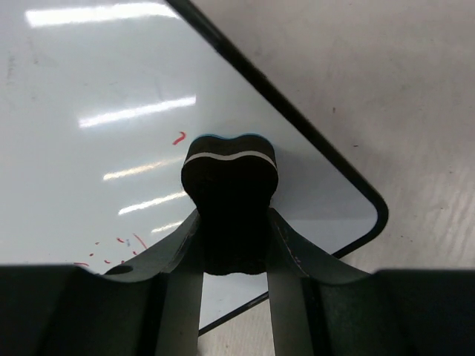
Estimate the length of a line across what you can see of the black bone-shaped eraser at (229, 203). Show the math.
Physical size ≈ 6.6 cm
Edge pixels: (228, 138), (231, 273)
Size in the image = sqrt((231 - 228)^2 + (273 - 138)^2) = 135 px
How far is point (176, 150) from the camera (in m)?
0.139
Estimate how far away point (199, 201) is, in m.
0.127
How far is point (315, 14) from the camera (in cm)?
18.2
